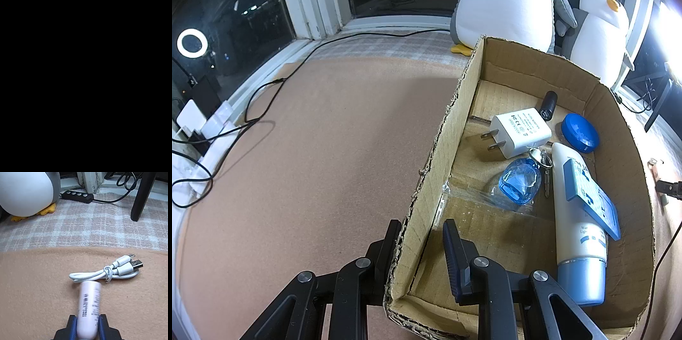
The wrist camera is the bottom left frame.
Can you tell me which is farther away, the spot at x=118, y=198 or the pink tube at pixel x=89, y=307? Tell me briefly.
the spot at x=118, y=198
Which is the closer of the two, the spot at x=143, y=245 or the spot at x=29, y=206? Tell me briefly.
That's the spot at x=143, y=245.
What is the depth value of the spot at x=44, y=297? A rough figure will do. Tell me briefly.
0.14 metres from the camera.
How far is it from the pink tube at pixel x=89, y=307 over to the spot at x=118, y=198? A rough figure will do. Tell me briefly.
Roughly 0.21 metres.
distance camera the spot at x=70, y=297
A rough figure will do. Tell me briefly.
About 0.13 metres from the camera.
